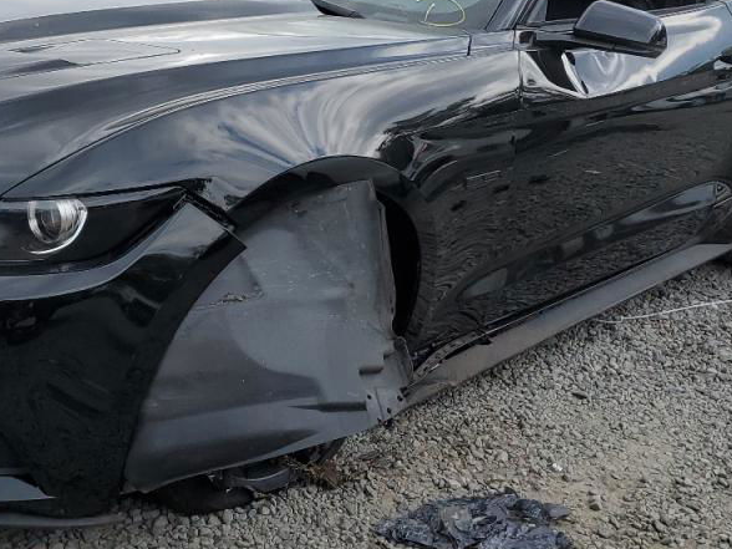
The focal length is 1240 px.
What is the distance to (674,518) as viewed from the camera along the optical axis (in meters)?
3.32

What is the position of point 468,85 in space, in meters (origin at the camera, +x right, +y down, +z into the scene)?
(0.25, -0.47, 3.11)

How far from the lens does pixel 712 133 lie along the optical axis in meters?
4.35

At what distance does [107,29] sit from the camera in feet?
9.31

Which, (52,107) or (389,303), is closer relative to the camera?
(52,107)

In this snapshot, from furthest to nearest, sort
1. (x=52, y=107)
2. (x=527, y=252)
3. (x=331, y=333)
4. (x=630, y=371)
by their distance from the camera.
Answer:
(x=630, y=371), (x=527, y=252), (x=331, y=333), (x=52, y=107)

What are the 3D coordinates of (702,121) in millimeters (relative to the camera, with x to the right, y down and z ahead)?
(1103, -510, 4245)

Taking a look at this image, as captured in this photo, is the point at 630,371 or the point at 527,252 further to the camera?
the point at 630,371

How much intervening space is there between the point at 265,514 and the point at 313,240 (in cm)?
70

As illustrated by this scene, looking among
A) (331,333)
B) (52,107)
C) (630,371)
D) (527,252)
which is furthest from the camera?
(630,371)

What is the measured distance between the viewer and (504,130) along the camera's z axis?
10.5 ft

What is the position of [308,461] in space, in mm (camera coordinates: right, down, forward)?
(-147, 464, 3130)

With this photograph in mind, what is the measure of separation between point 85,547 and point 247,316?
64cm

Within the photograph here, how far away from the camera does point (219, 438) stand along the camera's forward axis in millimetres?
2507

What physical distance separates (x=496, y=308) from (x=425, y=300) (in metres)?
0.42

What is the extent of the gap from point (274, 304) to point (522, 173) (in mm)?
956

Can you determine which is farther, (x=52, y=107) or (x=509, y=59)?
(x=509, y=59)

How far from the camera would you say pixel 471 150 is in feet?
10.1

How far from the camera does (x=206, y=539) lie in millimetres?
2826

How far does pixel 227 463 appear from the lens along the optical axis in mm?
2528

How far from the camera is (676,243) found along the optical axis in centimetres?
448

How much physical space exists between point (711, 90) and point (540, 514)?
1744mm

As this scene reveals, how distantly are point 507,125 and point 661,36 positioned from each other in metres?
0.54
